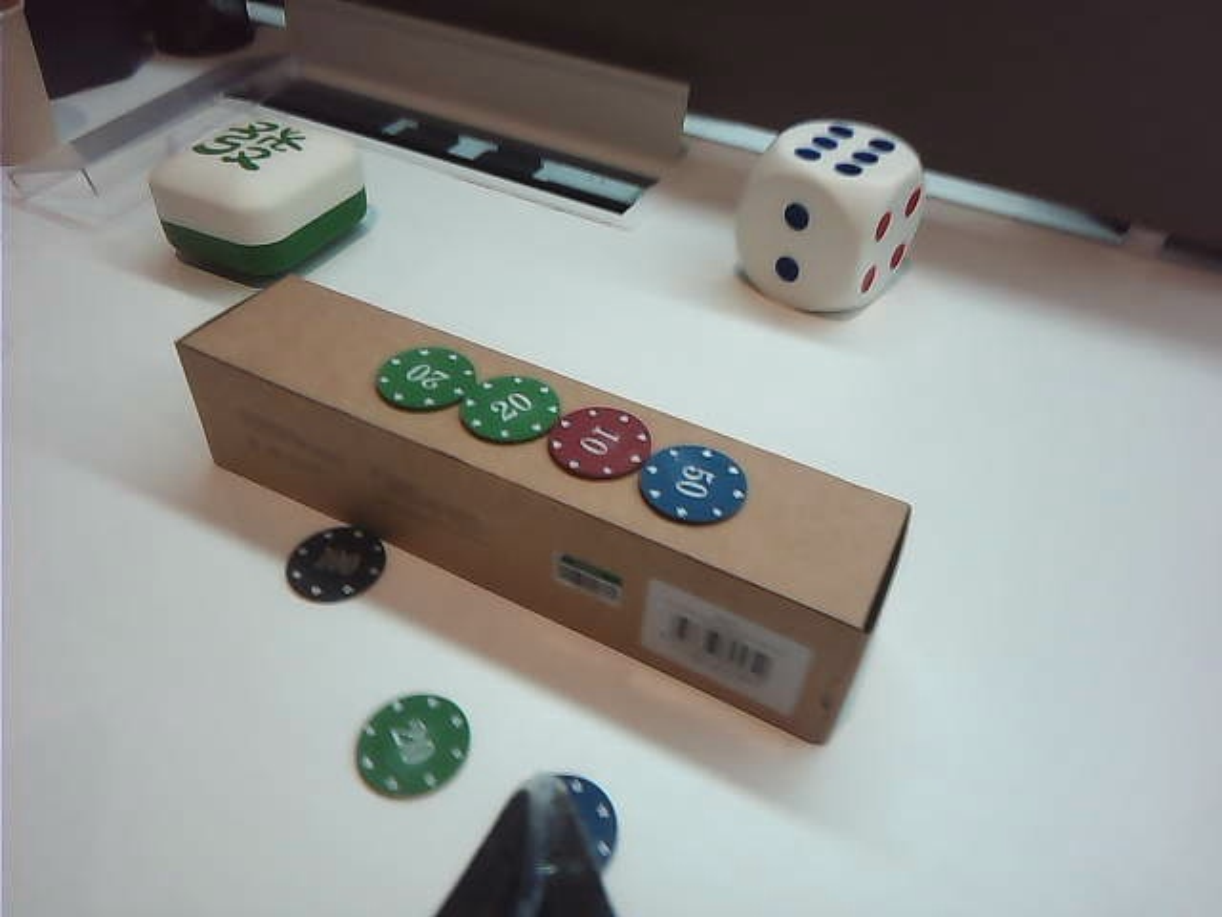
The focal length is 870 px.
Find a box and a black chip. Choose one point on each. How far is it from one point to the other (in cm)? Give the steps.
Box: pixel (753, 606), depth: about 28.4 cm
Black chip: pixel (337, 564), depth: about 35.5 cm
Gap in the image plane: about 15.9 cm
Depth gap = 35.5 - 28.4 = 7.1 cm
Total distance = sqrt(gap in the image plane^2 + depth gap^2) = sqrt(15.9^2 + 7.1^2) = 17.4 cm
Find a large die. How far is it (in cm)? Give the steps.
Location: (829, 211)
Edges: (798, 306), (858, 125)
Size in the image = sqrt((858 - 798)^2 + (306 - 125)^2) = 191 px
Real size: about 10.8 cm
Depth = focal length * real size / size in the image = 870 * 10.8 / 191 = 49.2 cm
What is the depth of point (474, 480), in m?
0.314
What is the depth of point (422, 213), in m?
0.570
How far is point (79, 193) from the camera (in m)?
0.561
